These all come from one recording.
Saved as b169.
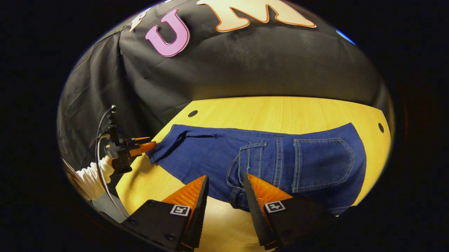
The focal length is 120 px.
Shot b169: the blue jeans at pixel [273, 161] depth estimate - 7.1 in
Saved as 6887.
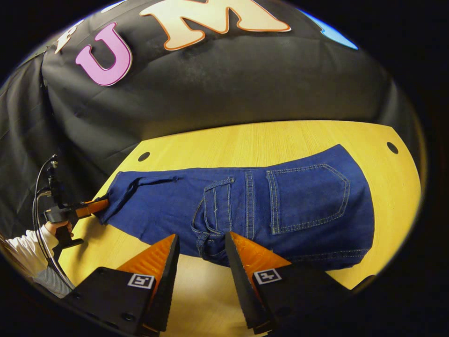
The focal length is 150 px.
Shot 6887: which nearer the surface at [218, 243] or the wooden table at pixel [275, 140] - The surface at [218, 243]
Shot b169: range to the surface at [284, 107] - 13.3 in
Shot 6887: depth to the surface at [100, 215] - 11.9 in
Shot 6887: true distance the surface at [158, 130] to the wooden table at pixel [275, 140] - 16.8 in
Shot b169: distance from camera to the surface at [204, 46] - 12.6 in
